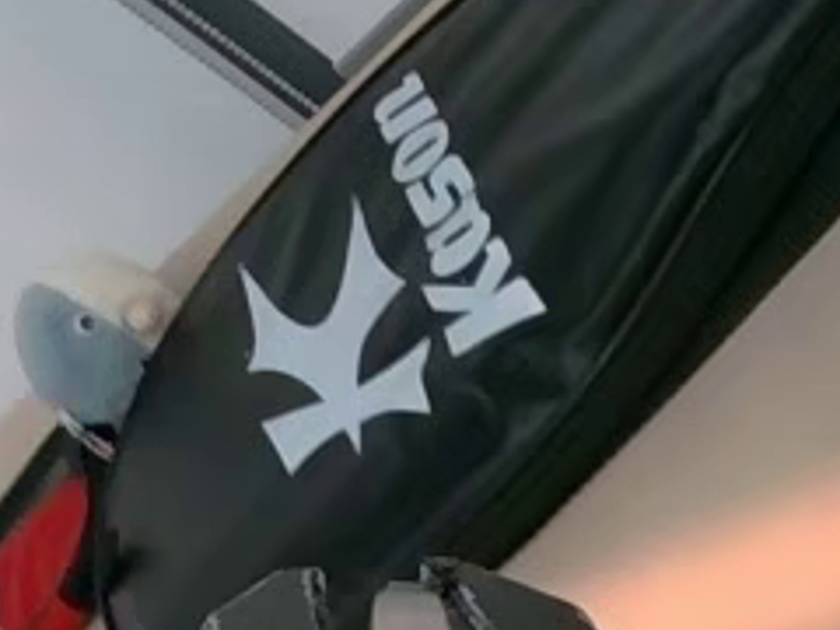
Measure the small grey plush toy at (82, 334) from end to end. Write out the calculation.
Actual size ≈ 6.5 cm
Endpoints: (51, 404), (116, 261)
Size in the image = √((116 − 51)² + (404 − 261)²) = 157 px
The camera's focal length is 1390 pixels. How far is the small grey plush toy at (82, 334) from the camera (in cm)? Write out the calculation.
Distance from the camera = focal length × actual size ÷ size in the image = 1390 × 6.5 ÷ 157 = 57.5 cm
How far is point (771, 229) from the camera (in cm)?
32.4
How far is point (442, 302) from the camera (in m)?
0.389
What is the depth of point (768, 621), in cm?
29.0
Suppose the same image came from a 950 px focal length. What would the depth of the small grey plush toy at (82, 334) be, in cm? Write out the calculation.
Distance from the camera = focal length × actual size ÷ size in the image = 950 × 6.5 ÷ 157 = 39.3 cm
